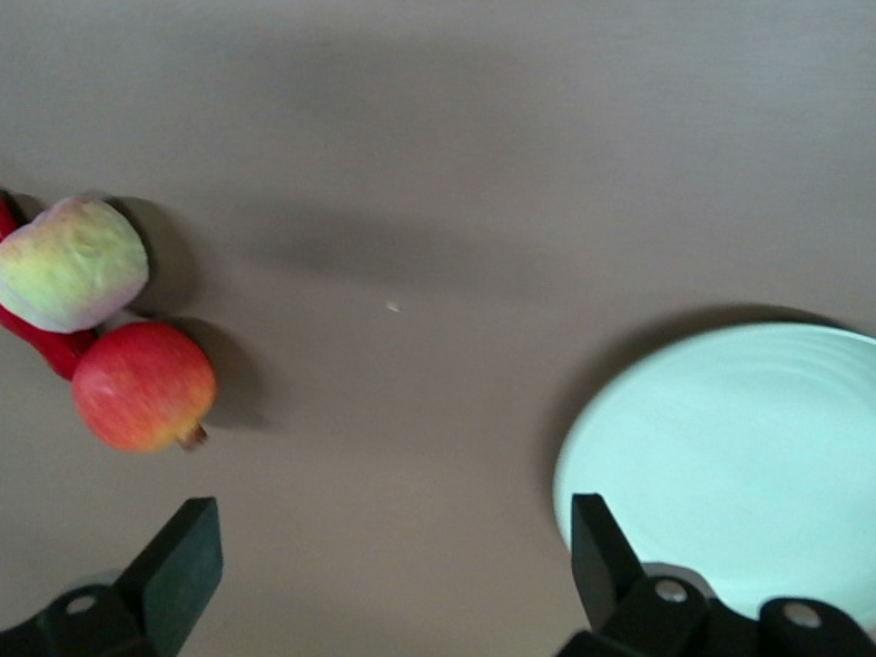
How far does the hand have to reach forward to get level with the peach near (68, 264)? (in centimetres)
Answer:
The approach depth from the fingertips to the peach near (68, 264) is about 15.6 cm.
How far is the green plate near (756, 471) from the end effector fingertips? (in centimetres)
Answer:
The distance from the fingertips to the green plate near (756, 471) is 27.8 cm.
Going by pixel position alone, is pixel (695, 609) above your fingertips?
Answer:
No.
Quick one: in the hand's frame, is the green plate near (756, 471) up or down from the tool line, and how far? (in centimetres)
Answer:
For the arm to point straight at the green plate near (756, 471), its up/down shift in the end effector's frame is 6.9 cm down.
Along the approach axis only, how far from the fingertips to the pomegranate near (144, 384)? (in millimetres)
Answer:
The fingertips would draw even with the pomegranate near (144, 384) after a forward move of 178 mm.
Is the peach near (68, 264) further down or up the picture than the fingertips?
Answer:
The peach near (68, 264) is further up in the picture.
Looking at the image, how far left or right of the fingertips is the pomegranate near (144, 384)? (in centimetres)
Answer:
Relative to the jaws, the side-to-side position of the pomegranate near (144, 384) is 15.5 cm to the left.
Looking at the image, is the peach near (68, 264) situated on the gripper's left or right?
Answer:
To line up with the peach near (68, 264), the gripper must shift left.
